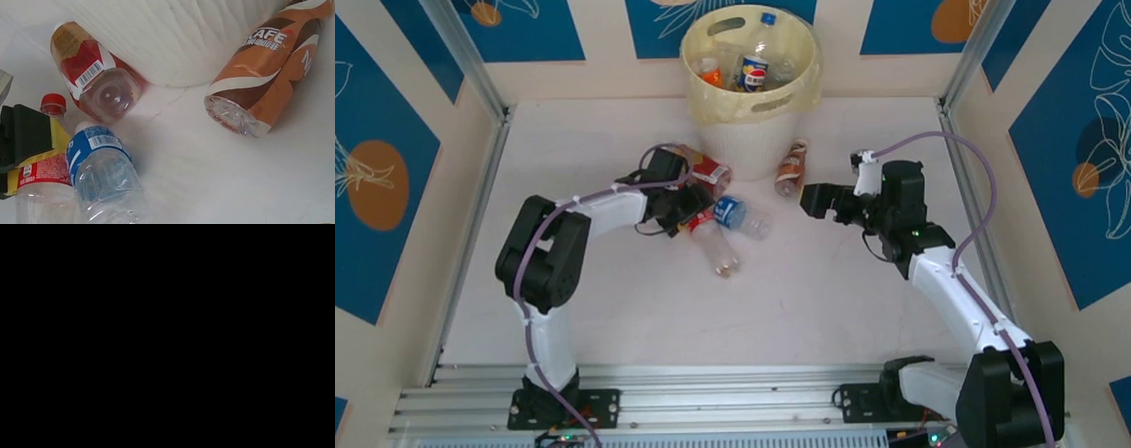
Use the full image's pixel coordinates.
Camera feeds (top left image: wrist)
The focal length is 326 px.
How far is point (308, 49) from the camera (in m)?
0.258
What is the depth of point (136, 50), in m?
0.301
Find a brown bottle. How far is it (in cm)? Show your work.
Pixel: (267, 63)
Endpoints: (253, 33), (308, 69)
Size in the image = √((308 - 253)² + (69 - 33)²) = 66 px
Real size ≈ 5.3 cm
Distance = focal length × real size / size in the image = 326 × 5.3 / 66 = 26.2 cm
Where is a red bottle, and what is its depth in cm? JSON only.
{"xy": [89, 72], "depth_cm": 34.1}
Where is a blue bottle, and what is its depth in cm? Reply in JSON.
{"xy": [102, 189], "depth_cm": 26.7}
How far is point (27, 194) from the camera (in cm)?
32.8
